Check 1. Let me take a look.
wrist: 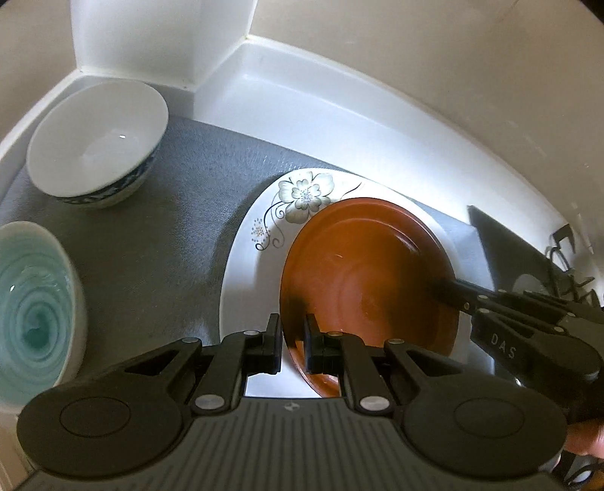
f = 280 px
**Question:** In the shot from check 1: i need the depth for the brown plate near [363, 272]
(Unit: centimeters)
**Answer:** 19.7

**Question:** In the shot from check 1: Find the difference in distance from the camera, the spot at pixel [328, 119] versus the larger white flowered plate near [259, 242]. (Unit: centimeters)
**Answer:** 12.7

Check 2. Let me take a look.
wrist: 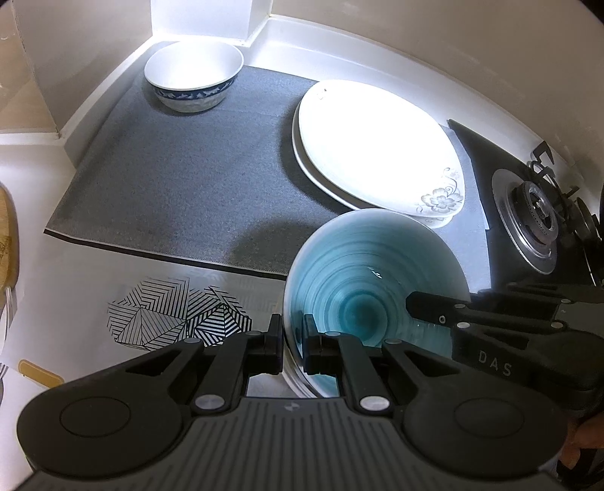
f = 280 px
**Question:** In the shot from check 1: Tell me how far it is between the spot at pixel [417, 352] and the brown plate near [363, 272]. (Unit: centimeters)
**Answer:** 11.5

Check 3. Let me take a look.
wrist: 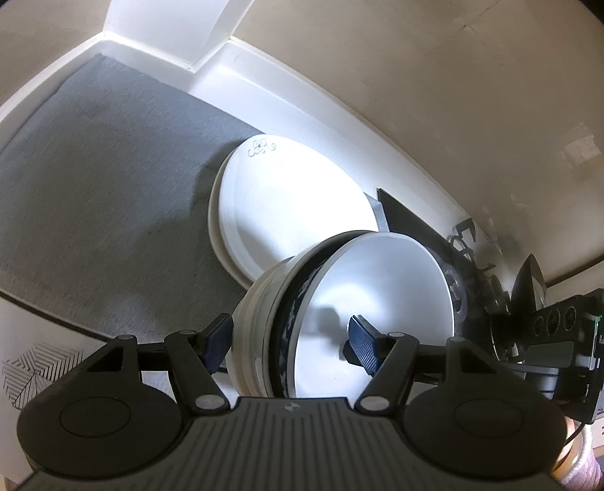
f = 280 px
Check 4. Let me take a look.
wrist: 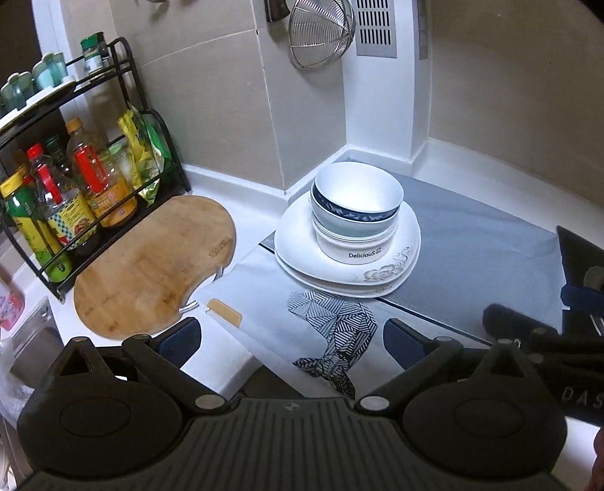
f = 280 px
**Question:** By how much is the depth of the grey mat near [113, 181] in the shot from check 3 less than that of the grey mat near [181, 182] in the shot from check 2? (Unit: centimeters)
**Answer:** 3.6

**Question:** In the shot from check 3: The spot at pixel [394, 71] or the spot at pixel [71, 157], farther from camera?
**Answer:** spot at pixel [394, 71]

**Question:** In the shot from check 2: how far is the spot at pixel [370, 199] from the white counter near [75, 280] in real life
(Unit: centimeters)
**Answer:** 27.7

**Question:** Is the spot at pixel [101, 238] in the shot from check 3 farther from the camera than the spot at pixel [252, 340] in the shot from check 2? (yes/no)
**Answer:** yes

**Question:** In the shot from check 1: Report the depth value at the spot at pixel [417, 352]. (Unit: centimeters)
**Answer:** 8.4

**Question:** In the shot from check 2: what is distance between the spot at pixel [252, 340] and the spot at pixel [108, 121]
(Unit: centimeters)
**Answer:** 31.6

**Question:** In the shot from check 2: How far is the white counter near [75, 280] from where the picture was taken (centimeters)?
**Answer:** 19.7

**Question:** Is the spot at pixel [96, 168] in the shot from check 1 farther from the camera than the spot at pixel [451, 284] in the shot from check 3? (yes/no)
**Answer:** no

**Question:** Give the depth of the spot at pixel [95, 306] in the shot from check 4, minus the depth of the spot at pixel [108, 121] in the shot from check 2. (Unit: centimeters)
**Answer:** 14.3

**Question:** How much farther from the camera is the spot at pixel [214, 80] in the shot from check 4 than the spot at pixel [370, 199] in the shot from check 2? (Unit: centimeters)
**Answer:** 14.8

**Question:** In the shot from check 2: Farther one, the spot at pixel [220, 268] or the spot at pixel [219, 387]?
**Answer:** spot at pixel [220, 268]

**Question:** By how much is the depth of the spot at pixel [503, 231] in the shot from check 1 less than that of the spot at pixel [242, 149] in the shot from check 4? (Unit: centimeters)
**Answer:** 12.4

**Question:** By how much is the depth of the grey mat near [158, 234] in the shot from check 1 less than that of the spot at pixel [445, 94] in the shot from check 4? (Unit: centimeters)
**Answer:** 29.2

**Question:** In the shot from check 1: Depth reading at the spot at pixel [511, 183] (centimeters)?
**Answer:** 35.8

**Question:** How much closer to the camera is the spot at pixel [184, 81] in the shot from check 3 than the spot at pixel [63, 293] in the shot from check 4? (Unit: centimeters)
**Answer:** 15.3

